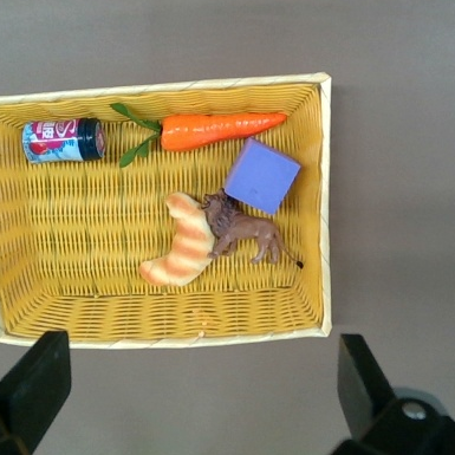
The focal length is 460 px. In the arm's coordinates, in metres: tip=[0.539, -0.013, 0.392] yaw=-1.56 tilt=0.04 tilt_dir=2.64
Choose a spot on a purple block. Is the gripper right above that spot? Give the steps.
Purple block: at (261, 176)
Going straight down, the gripper lands at: (232, 187)
Error right in the picture ≈ 0.031 m
Error up in the picture ≈ 0.012 m
Picture right, in the arm's axes = (cos(yaw), sin(yaw)) = (cos(-1.56), sin(-1.56)) = (0.011, -1.000)
Picture up, in the arm's axes = (-sin(yaw), cos(yaw)) = (1.000, 0.011)
Move = error right × picture right + error up × picture up = 0.031 × (0.011, -1.000) + 0.012 × (1.000, 0.011) = (0.012, -0.031) m
New position = tip + move = (0.539, -0.013) + (0.012, -0.031) = (0.551, -0.044) m
Distance to move = √(0.012² + (-0.031)²) = 0.033 m
Lined up (within 0.02 m)? 0.033 ≥ 0.02, so no
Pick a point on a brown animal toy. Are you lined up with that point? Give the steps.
Brown animal toy: at (229, 223)
Going straight down, the gripper lands at: (232, 187)
Error right in the picture ≈ -0.005 m
Error up in the picture ≈ -0.047 m
Picture right, in the arm's axes = (cos(yaw), sin(yaw)) = (cos(-1.56), sin(-1.56)) = (0.011, -1.000)
Picture up, in the arm's axes = (-sin(yaw), cos(yaw)) = (1.000, 0.011)
Move = error right × picture right + error up × picture up = -0.005 × (0.011, -1.000) + (-0.047) × (1.000, 0.011) = (-0.047, 0.004) m
New position = tip + move = (0.539, -0.013) + (-0.047, 0.004) = (0.492, -0.009) m
Distance to move = √((-0.047)² + 0.004²) = 0.047 m
Lined up (within 0.02 m)? 0.047 ≥ 0.02, so no
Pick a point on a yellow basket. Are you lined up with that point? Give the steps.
Yellow basket: at (69, 229)
Going straight down, the gripper lands at: (232, 187)
Error right in the picture ≈ -0.203 m
Error up in the picture ≈ -0.062 m
Picture right, in the arm's axes = (cos(yaw), sin(yaw)) = (cos(-1.56), sin(-1.56)) = (0.011, -1.000)
Picture up, in the arm's axes = (-sin(yaw), cos(yaw)) = (1.000, 0.011)
Move = error right × picture right + error up × picture up = -0.203 × (0.011, -1.000) + (-0.062) × (1.000, 0.011) = (-0.064, 0.202) m
New position = tip + move = (0.539, -0.013) + (-0.064, 0.202) = (0.475, 0.189) m
Distance to move = √((-0.064)² + 0.202²) = 0.212 m
Lined up (within 0.02 m)? 0.212 ≥ 0.02, so no
